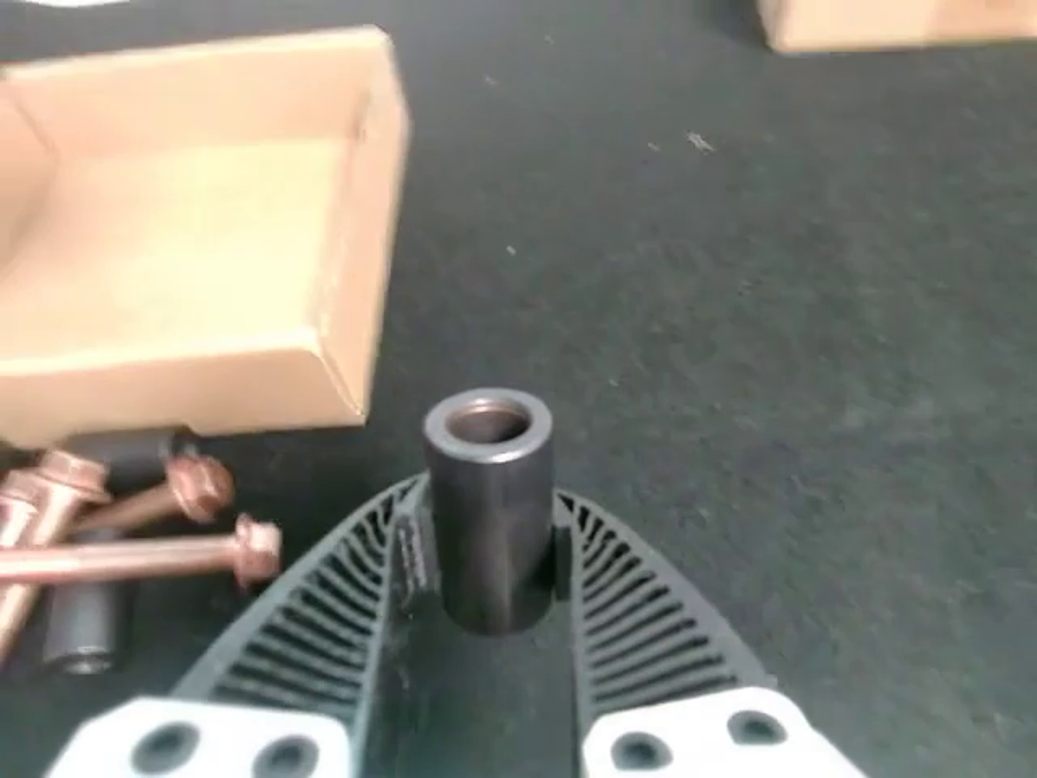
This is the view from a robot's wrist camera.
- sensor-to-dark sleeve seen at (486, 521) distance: 118 millimeters.
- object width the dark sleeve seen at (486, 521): 20 millimeters.
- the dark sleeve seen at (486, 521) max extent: 45 millimeters.
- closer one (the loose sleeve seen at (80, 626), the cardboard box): The loose sleeve.
